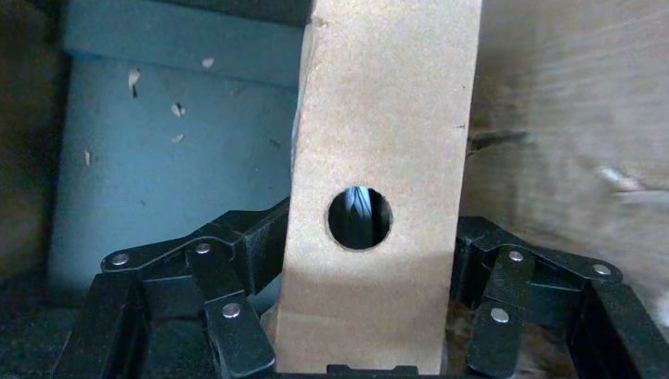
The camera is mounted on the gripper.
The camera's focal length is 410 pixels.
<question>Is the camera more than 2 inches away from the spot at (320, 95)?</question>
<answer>Yes</answer>
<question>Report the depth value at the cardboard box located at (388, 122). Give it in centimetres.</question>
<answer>12.1 centimetres</answer>
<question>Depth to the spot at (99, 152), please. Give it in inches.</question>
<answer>11.2 inches</answer>
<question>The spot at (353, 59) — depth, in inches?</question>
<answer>4.8 inches</answer>
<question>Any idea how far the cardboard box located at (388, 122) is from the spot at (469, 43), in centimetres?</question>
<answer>3.4 centimetres</answer>
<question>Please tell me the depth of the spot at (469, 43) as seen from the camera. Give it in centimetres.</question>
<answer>12.1 centimetres</answer>
